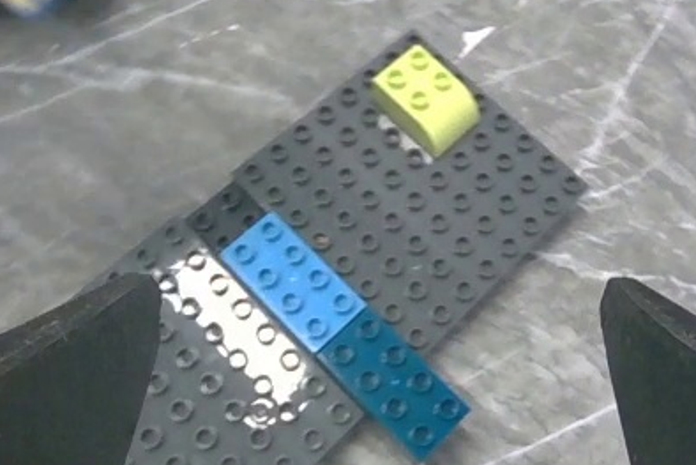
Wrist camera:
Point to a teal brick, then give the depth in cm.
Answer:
column 400, row 382, 33.1 centimetres
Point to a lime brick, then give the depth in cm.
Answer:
column 426, row 96, 37.5 centimetres
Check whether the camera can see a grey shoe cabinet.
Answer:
no
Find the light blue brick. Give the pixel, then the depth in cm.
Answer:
column 294, row 280, 34.5 centimetres
